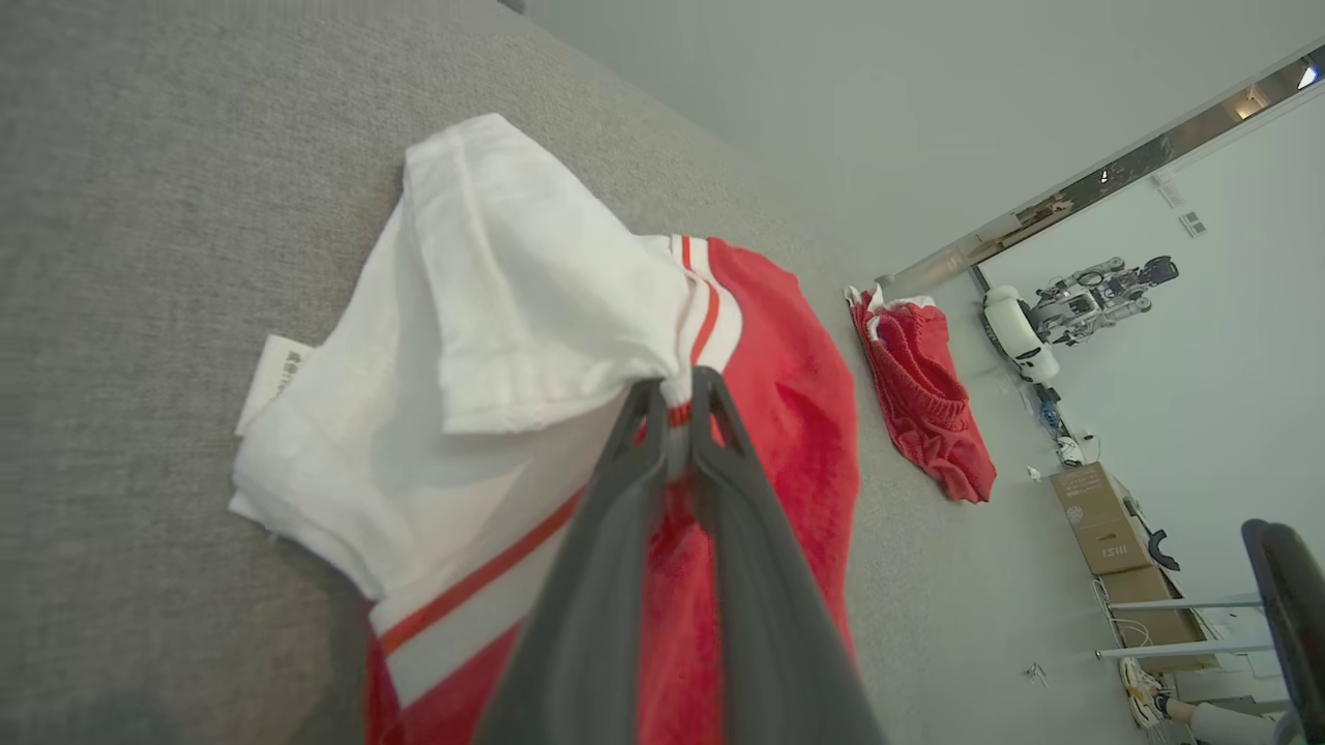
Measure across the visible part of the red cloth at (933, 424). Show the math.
Real size ≈ 16.3 cm
Opposite edges: (895, 309), (958, 498)
Size in pixels = √((958 - 895)² + (498 - 309)²) = 199 px
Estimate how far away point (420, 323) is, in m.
0.14
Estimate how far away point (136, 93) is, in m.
0.12
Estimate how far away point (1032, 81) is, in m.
0.74
